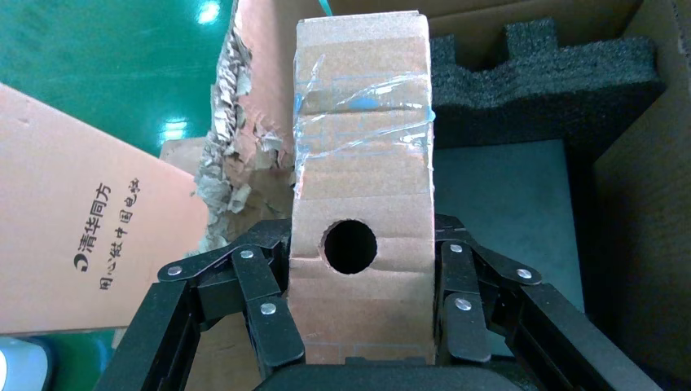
sensor-to-spot at (268, 322) distance	87 mm
